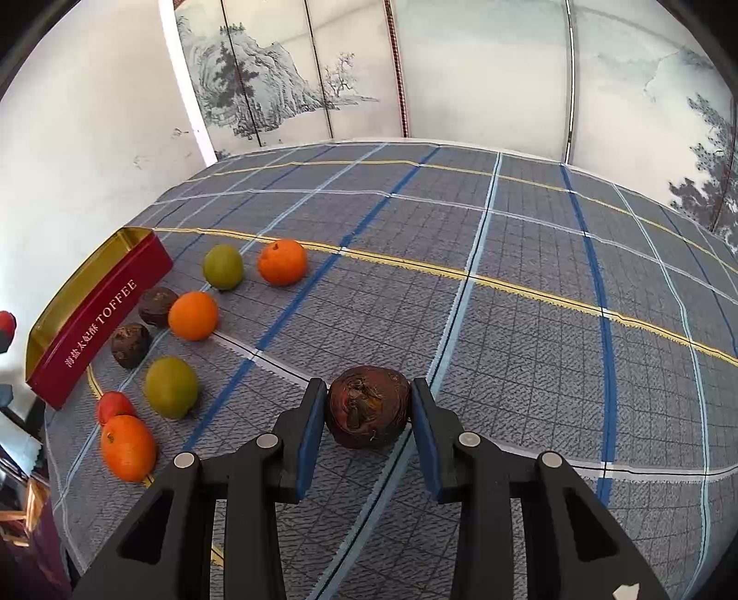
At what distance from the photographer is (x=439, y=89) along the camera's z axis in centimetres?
59.9

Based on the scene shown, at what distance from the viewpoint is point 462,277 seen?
188 millimetres

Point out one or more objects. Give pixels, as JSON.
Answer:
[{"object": "tin", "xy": [92, 323]}]

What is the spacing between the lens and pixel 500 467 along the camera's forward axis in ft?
0.206

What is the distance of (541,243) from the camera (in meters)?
0.204

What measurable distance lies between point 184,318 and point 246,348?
0.051 meters

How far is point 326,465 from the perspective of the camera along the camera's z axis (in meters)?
0.118

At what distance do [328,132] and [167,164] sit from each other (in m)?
1.137

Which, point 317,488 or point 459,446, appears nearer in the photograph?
point 459,446

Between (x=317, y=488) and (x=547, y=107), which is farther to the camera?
(x=547, y=107)

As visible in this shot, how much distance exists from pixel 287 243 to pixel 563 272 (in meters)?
0.212

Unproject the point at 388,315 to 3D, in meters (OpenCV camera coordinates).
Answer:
(0.013, 0.001, 0.175)

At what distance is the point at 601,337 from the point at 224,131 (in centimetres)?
191.0

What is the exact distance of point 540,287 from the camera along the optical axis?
17.2 cm

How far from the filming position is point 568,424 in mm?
108

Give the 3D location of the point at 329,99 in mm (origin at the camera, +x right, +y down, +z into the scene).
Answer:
(-153, -891, 929)

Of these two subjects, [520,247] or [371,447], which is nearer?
[371,447]

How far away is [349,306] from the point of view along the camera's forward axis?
0.185 m
